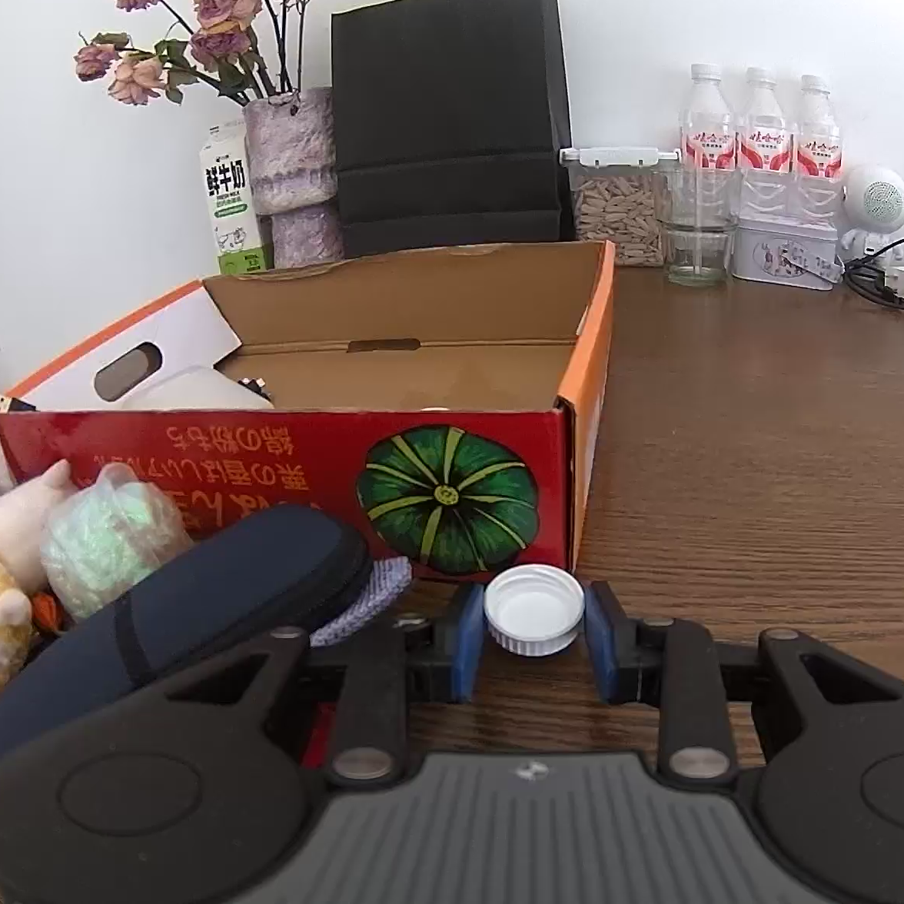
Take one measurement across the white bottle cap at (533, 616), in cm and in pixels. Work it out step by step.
True size ≈ 2.3 cm
Endpoints: (533, 564), (533, 656)
Size in pixels = 656 − 564 = 92 px
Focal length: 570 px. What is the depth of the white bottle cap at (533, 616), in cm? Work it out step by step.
Depth = focal length × true size / size in pixels = 570 × 2.3 / 92 = 14.2 cm
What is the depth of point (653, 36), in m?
0.504
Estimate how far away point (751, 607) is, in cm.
17.9
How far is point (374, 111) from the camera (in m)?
0.519
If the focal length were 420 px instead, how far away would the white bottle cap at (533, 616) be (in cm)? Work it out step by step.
Depth = focal length × true size / size in pixels = 420 × 2.3 / 92 = 10.5 cm
